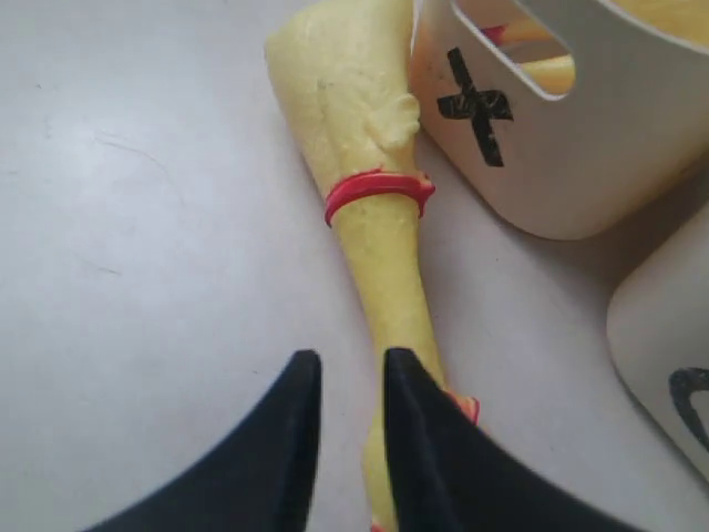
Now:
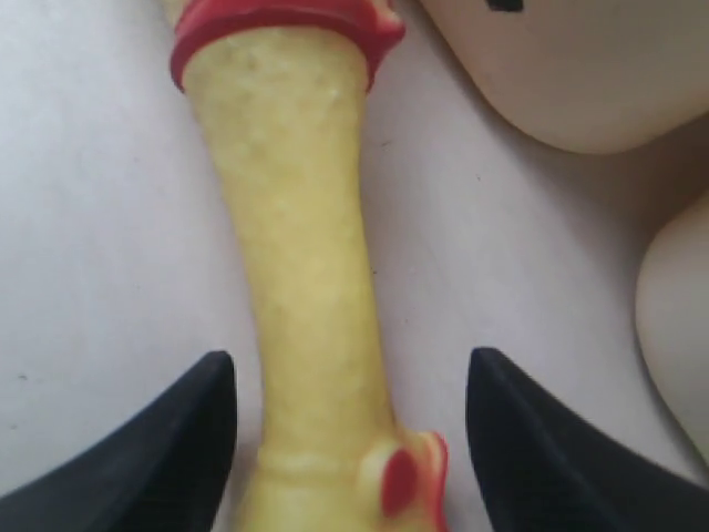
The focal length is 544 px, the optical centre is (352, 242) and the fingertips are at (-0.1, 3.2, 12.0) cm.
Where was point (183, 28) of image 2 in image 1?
[331, 198]
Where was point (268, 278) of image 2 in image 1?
[377, 309]
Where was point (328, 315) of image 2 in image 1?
[406, 323]
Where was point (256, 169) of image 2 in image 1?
[367, 258]
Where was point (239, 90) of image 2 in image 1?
[358, 223]
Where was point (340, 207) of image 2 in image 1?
[408, 273]
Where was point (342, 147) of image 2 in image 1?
[408, 244]
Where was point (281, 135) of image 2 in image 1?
[378, 242]
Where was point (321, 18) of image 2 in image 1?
[394, 189]
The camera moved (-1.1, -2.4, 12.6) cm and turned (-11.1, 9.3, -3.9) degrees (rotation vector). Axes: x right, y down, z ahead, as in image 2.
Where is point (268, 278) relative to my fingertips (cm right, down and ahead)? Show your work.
Same point in image 1: (377, 309)
Lens distortion: small
With the camera's turn undone = (377, 309) rotated by (11.1, -9.3, 3.9) degrees = (287, 202)
Shift in y = 202 - 278 = -76 px
Pixels from centre = 202 - 242 = -40 px
Depth = (focal length · move down - pixels from centre · move ahead) / shift = (544 · (-2.4) - (-40) · 12.6) / (-76) = (-1305.6 - (-504)) / (-76) = -801.6 / (-76) = 10.5 cm
Right of the camera = (x - centre x) · depth / focal length = (268 - 352) · 10.5 / 544 = -1.6 cm
Down from the camera = (y - centre y) · depth / focal length = (278 - 242) · 10.5 / 544 = 0.7 cm
Offset = (right, down, depth) - fingertips = (-1.6, 0.7, 10.5) - (-0.1, 3.2, 12.0) = (-1.5, -2.5, -1.5) cm
Is that point where the fingertips would close? no
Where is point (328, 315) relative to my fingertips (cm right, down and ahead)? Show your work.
Same point in image 1: (406, 323)
Lens distortion: small
With the camera's turn undone = (406, 323) rotated by (11.1, -9.3, 3.9) degrees = (315, 217)
Shift in y = 217 - 315 = -98 px
Pixels from centre = 217 - 242 = -25 px
Depth = (focal length · move down - pixels from centre · move ahead) / shift = (544 · (-2.4) - (-25) · 12.6) / (-98) = (-1305.6 - (-315)) / (-98) = -990.6 / (-98) = 10.1 cm
Right of the camera = (x - centre x) · depth / focal length = (328 - 352) · 10.1 / 544 = -0.4 cm
Down from the camera = (y - centre y) · depth / focal length = (315 - 242) · 10.1 / 544 = 1.4 cm
Offset = (right, down, depth) - fingertips = (-0.4, 1.4, 10.1) - (-0.1, 3.2, 12.0) = (-0.3, -1.8, -1.9) cm
Is that point where the fingertips would close? no
